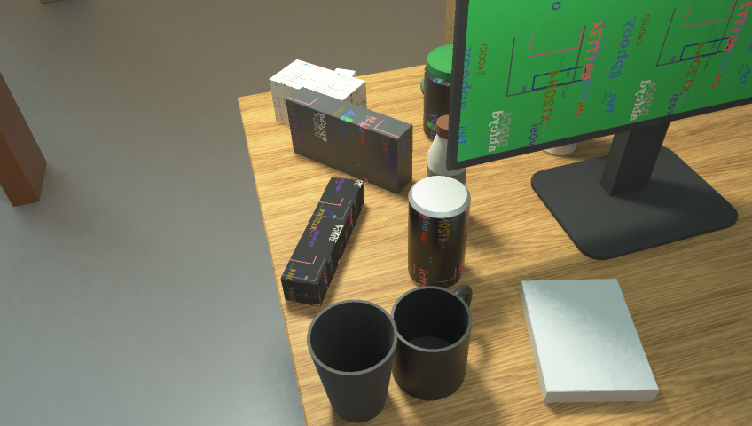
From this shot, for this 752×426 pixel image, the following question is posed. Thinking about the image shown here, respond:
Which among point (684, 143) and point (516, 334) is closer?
point (516, 334)

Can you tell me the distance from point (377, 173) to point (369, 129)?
70 mm

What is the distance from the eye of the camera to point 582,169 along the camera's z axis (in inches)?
32.98

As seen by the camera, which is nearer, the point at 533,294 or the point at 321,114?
the point at 533,294

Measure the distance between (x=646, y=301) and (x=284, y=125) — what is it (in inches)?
22.60

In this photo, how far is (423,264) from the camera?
2.217ft

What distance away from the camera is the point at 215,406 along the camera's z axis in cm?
150.0

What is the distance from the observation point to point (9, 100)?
78.83 inches

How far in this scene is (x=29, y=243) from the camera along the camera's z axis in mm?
1936

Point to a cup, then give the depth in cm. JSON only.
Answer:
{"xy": [354, 349], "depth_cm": 60.2}

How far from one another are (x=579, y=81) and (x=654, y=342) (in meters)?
0.286

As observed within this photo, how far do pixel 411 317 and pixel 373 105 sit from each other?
18.24 inches

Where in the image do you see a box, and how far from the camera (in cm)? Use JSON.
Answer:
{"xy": [585, 342], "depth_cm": 62.1}

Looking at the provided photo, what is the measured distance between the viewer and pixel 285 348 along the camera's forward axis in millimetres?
1617

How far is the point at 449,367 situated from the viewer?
567 millimetres

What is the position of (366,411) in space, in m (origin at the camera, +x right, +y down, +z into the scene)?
(-0.009, 0.186, 0.569)

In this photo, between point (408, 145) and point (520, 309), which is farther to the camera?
point (408, 145)

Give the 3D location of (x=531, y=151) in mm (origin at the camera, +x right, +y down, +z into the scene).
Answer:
(175, -69, 684)

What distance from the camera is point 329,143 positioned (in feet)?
2.762
